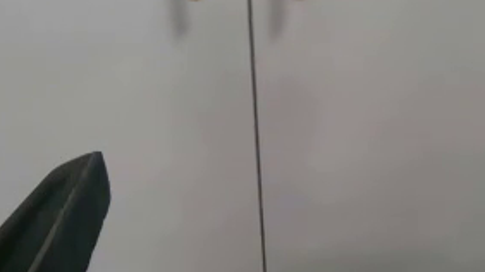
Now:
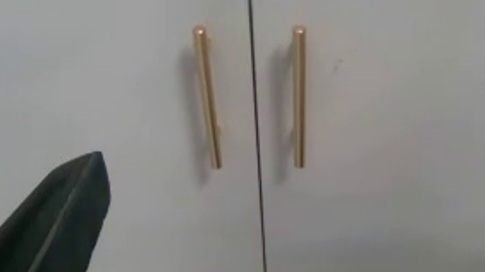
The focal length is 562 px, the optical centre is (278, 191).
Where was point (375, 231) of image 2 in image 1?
[392, 110]
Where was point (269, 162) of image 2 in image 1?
[262, 1]
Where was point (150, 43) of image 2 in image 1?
out of view
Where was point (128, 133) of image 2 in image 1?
out of view
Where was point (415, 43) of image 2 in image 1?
out of view
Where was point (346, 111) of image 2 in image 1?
out of view
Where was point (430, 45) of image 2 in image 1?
out of view
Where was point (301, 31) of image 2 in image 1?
out of view
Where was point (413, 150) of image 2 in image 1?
out of view
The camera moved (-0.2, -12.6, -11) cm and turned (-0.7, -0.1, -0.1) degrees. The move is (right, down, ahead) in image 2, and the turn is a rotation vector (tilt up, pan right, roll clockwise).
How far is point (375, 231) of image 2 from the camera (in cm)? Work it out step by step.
In image 1: (392, 110)
Lens distortion: small
With the camera's turn undone = (392, 110) rotated by (0.7, 0.1, 0.1) degrees = (393, 103)
Disparity in y = 103 - 231 = -128 px
Pixels from centre = 103 - 191 = -88 px
Depth = (focal length * move down - pixels from centre * move ahead) / disparity = (562 * (-12.6) - (-88) * (-11)) / (-128) = (-7081.2 - 968) / (-128) = -8049.2 / (-128) = 62.9 cm
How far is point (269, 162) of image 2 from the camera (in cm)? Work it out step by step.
In image 1: (262, 1)
Lens distortion: small
With the camera's turn undone = (262, 1) rotated by (0.7, 0.1, 0.1) degrees = (263, -7)
Disparity in y = -7 - 162 = -169 px
Pixels from centre = -7 - 191 = -198 px
Depth = (focal length * move down - pixels from centre * move ahead) / disparity = (562 * (-12.6) - (-198) * (-11)) / (-169) = (-7081.2 - 2178) / (-169) = -9259.2 / (-169) = 54.8 cm
